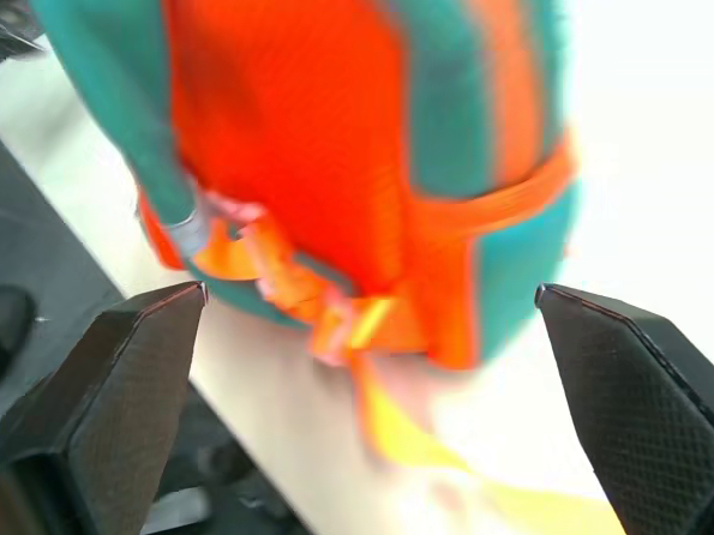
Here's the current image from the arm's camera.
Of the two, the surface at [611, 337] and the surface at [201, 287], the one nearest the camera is the surface at [611, 337].
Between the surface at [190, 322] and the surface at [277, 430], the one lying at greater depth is the surface at [277, 430].
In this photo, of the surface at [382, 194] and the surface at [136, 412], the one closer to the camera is the surface at [136, 412].
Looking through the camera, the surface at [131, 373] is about 69 millimeters away.
